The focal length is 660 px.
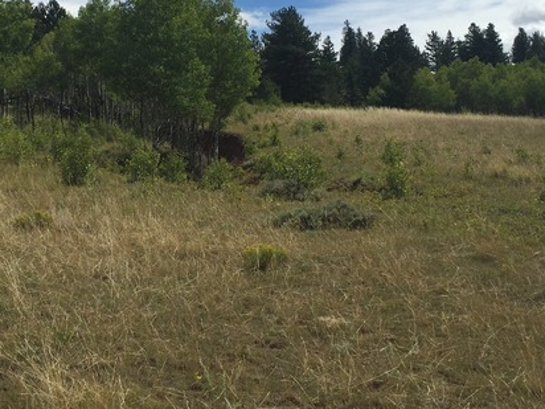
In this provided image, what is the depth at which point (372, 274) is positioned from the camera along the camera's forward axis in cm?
765

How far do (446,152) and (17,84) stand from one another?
1070 inches

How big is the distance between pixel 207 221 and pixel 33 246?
3.32 metres

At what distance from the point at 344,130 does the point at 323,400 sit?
3049 cm

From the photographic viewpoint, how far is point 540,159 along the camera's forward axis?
23.0 metres

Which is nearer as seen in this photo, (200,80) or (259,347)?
(259,347)

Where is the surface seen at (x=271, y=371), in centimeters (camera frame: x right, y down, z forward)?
(-2, 126, 520)

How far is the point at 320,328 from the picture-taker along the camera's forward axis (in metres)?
6.02

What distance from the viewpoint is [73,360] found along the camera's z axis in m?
5.16

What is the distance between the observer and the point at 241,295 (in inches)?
267

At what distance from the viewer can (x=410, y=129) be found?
34888mm

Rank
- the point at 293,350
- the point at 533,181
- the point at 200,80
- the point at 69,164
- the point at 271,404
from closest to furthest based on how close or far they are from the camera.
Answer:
1. the point at 271,404
2. the point at 293,350
3. the point at 69,164
4. the point at 533,181
5. the point at 200,80

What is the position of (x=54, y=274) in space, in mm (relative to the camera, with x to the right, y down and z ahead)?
(-2458, 787, 7331)

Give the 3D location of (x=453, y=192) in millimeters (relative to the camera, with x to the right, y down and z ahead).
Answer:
(4586, -347, 17290)

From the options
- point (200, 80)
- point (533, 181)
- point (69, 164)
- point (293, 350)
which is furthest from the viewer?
point (200, 80)

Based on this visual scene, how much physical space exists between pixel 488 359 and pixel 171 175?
15050 millimetres

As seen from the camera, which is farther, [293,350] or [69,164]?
[69,164]

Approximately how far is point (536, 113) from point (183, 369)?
266ft

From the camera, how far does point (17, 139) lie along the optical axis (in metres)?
20.5

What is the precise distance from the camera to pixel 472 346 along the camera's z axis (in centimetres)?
568

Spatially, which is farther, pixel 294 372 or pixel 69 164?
pixel 69 164

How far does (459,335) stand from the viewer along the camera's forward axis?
5.91 metres

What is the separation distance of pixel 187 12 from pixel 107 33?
440cm
